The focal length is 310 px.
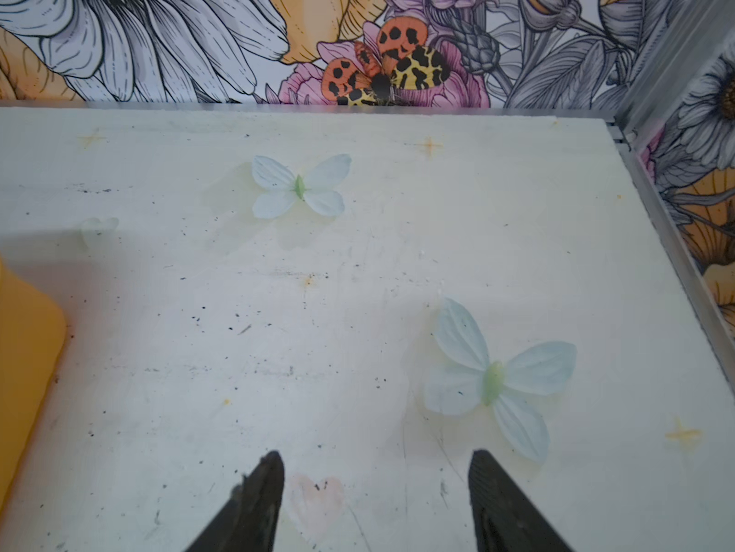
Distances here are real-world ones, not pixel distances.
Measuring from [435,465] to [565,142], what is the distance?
0.365 metres

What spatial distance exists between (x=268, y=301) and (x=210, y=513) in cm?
13.2

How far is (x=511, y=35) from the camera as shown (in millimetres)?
354

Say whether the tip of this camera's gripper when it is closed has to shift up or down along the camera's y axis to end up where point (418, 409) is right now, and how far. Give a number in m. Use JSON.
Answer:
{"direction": "down", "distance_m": 0.038}

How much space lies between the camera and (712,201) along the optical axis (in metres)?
0.335

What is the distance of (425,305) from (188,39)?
1.243ft

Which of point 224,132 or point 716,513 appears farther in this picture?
point 224,132

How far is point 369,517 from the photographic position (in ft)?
0.591

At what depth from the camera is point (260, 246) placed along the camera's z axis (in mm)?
285

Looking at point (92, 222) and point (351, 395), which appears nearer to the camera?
point (351, 395)

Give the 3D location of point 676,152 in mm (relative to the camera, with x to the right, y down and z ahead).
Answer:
(395, -146, 381)

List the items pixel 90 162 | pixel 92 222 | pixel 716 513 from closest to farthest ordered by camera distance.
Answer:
pixel 716 513, pixel 92 222, pixel 90 162

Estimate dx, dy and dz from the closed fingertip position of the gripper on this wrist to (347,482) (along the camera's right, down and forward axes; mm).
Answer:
(-16, 66, 95)

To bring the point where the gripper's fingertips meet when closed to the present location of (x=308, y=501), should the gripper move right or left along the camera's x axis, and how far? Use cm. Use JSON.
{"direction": "left", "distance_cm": 3.9}

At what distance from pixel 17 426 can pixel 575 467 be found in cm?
35.5

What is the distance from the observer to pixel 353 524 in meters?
0.179

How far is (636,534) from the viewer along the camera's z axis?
0.179 m

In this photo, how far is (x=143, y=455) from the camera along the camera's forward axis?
0.199 meters

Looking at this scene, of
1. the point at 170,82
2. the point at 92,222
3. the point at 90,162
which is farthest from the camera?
the point at 170,82

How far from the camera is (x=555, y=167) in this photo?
0.345 metres

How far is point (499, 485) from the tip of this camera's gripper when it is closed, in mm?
35

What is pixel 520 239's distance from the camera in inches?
11.74

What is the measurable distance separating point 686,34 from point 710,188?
0.531ft

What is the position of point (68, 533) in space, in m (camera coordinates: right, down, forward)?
(-0.172, 0.138, 0.181)

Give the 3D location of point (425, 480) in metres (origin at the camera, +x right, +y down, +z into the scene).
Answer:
(0.038, 0.126, 0.200)

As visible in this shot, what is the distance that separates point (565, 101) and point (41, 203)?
62.0 centimetres

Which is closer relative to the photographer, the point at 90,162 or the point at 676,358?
the point at 676,358
